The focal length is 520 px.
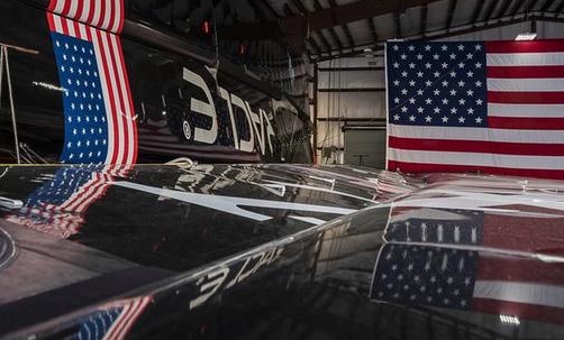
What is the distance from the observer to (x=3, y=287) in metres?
0.37

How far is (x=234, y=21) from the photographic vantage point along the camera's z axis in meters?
3.57

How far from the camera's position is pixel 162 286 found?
0.43 m

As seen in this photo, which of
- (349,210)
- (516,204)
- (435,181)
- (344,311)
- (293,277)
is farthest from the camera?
(435,181)

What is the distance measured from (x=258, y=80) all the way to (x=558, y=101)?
12.9 ft

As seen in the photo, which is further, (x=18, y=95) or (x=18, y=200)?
(x=18, y=95)

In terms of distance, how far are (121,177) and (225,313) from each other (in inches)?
32.4

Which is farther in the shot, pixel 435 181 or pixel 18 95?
pixel 435 181

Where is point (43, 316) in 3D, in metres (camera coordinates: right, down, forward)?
(-0.16, 0.10, 0.33)

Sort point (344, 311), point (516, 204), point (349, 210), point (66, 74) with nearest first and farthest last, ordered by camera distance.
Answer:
1. point (344, 311)
2. point (349, 210)
3. point (516, 204)
4. point (66, 74)

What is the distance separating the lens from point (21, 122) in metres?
1.58

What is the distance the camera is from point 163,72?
8.02ft

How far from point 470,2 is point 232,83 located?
10.2 metres

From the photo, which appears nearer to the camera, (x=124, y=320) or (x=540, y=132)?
(x=124, y=320)

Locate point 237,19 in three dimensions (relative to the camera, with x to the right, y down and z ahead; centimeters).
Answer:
(-33, -106, 364)

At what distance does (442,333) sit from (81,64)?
5.89 ft

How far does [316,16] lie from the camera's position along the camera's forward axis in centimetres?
1006

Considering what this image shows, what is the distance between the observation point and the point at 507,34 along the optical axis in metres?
14.4

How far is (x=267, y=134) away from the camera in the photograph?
4.18 m

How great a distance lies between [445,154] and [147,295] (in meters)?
6.54

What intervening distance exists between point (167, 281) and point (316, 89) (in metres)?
13.8

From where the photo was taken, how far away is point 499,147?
20.8ft

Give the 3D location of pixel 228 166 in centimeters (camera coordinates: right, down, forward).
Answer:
(-22, -1, 202)
